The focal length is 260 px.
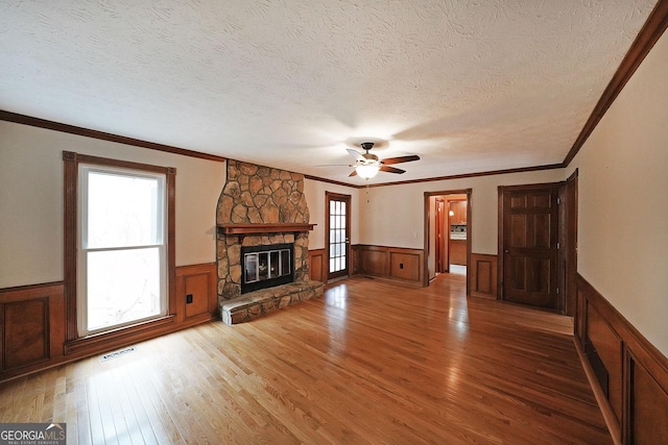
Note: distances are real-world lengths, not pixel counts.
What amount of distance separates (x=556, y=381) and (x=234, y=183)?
4570 millimetres

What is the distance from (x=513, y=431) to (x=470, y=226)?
3.92 metres

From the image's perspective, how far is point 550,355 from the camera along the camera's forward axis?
9.37 feet

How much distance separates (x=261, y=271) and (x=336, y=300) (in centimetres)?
147

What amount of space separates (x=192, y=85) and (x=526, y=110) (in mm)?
2724

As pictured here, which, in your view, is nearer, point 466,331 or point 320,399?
point 320,399

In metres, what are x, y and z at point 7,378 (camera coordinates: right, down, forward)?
(-3.02, 1.45, 2.40)

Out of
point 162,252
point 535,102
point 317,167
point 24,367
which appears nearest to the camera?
point 535,102

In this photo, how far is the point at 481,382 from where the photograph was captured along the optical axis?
2367 mm

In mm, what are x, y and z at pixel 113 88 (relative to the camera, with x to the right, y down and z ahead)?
(-1635, -997, 1917)

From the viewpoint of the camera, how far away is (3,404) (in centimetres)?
208

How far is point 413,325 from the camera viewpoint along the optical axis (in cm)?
367

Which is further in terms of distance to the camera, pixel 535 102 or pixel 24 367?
pixel 24 367

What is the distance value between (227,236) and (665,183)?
14.2 ft

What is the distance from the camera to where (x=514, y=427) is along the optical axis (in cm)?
185

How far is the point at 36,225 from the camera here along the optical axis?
2.53 m

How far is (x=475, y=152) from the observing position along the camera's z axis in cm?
359

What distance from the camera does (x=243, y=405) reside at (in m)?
2.08

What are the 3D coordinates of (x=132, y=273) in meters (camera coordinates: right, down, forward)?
(-2.50, 0.63, 3.21)

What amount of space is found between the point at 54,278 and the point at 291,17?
337cm

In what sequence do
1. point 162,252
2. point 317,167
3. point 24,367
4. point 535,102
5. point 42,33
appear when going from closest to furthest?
point 42,33
point 535,102
point 24,367
point 162,252
point 317,167

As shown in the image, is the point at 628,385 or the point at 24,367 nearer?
the point at 628,385

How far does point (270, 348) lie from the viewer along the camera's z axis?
3012mm
